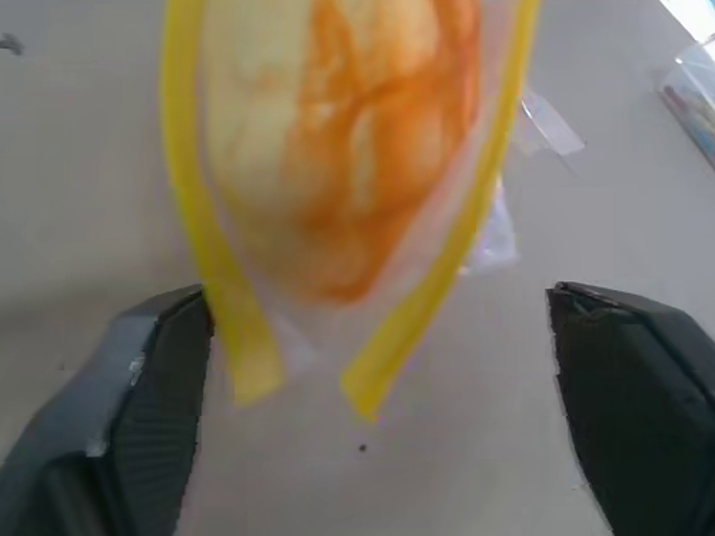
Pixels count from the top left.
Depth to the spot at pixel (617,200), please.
Depth: 0.280 m.

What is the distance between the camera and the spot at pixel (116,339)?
Depth: 0.073 m.

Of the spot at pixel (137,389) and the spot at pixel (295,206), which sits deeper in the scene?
The spot at pixel (295,206) lies farther out.

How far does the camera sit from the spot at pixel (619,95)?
0.362 m or so.

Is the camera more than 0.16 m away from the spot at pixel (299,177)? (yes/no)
no

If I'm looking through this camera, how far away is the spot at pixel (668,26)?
I'd estimate 0.521 m.

